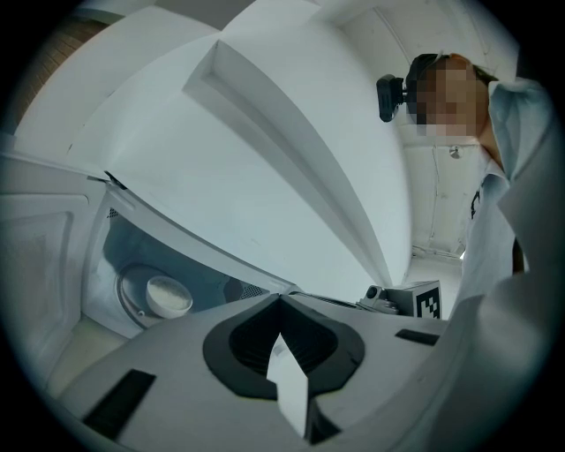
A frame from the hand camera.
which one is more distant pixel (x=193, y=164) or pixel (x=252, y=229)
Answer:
The more distant is pixel (x=252, y=229).
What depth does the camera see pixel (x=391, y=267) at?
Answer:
About 122.1cm.
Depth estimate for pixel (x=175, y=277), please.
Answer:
It's about 31.2cm away.
